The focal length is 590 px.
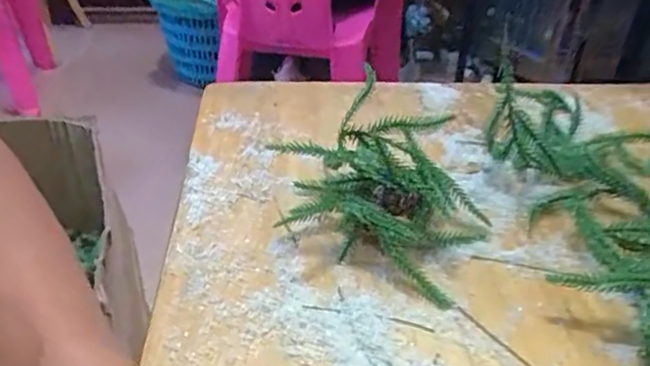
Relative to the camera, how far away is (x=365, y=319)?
0.325m

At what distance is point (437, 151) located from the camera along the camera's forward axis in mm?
476

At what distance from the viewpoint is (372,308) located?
33.2 centimetres

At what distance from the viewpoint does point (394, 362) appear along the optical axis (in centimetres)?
30.4

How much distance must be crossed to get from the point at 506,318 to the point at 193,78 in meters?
1.977

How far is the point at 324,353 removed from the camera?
1.008ft

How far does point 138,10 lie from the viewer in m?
2.546

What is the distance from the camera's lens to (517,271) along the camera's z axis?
362mm

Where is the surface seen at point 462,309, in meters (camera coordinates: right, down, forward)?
(0.078, 0.073, 0.336)

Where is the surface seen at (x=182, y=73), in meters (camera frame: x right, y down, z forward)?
(-0.532, -0.409, 2.203)

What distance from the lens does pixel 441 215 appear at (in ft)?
1.213

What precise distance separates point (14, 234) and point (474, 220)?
0.894ft

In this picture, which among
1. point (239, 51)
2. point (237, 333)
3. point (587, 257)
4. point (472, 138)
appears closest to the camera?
point (237, 333)

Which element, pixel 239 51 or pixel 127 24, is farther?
pixel 127 24

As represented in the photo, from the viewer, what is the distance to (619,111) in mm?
547

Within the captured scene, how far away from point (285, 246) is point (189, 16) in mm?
1764

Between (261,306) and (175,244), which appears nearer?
(261,306)

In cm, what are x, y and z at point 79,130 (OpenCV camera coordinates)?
(-39.4, -8.5, 94.7)

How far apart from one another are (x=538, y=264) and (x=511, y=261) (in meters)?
0.016

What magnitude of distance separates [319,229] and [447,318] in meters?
0.104

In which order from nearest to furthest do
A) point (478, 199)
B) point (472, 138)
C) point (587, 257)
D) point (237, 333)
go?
point (237, 333) < point (587, 257) < point (478, 199) < point (472, 138)

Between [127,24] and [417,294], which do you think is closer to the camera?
[417,294]

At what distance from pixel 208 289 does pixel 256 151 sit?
0.151m
